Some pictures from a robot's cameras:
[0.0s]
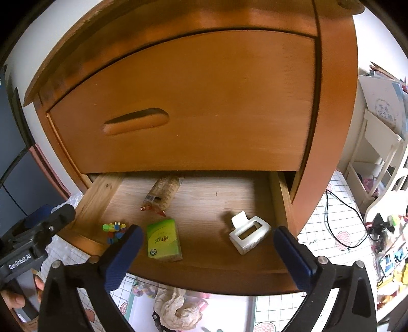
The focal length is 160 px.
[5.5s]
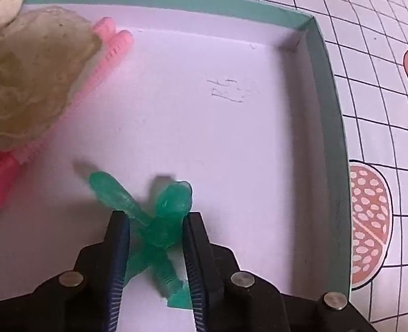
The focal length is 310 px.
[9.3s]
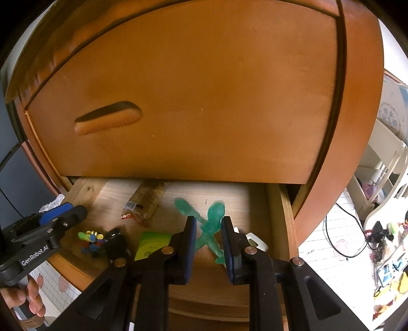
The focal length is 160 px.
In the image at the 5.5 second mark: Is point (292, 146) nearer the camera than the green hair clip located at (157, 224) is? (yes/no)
No.
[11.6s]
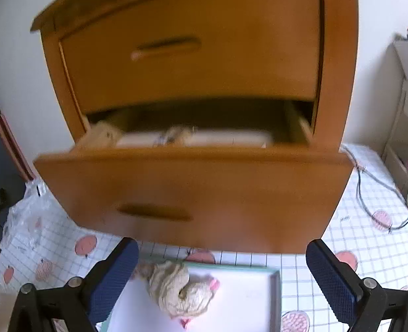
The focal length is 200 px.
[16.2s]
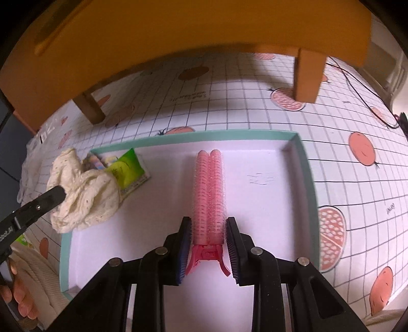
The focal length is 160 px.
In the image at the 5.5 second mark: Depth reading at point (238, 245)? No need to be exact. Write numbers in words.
Fourteen centimetres.
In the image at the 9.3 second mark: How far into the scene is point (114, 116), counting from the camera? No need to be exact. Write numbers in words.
Eleven centimetres.
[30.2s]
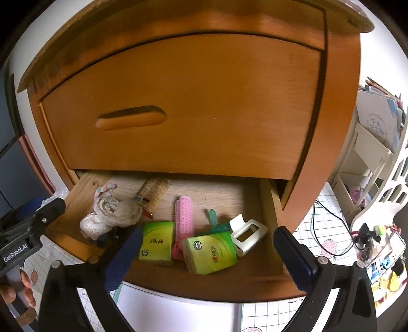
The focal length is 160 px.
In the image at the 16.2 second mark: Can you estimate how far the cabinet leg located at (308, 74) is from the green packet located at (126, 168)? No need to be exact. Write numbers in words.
Twenty-nine centimetres.
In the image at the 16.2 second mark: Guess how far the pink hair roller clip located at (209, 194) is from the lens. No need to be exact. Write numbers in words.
Thirteen centimetres.
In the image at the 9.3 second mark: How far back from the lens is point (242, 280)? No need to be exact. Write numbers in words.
Six centimetres.
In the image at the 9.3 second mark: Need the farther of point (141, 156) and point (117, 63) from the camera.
Point (141, 156).
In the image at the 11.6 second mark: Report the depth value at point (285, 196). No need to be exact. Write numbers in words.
Eighteen centimetres.
